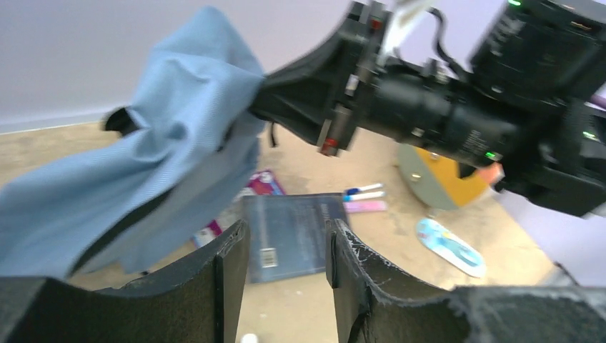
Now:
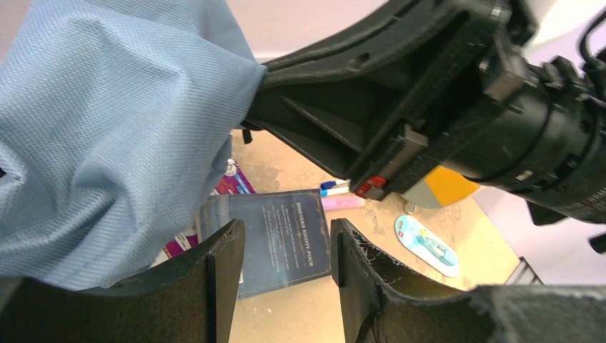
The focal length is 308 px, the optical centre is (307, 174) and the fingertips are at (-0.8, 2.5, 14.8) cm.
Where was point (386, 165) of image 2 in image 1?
[332, 130]
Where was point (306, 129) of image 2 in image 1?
[291, 114]
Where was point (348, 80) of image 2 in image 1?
[306, 81]
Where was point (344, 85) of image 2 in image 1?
[306, 84]
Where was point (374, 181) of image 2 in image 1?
[329, 142]
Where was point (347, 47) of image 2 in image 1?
[307, 63]
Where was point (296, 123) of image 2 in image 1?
[285, 111]
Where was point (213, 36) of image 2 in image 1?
[236, 63]
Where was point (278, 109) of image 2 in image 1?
[273, 103]
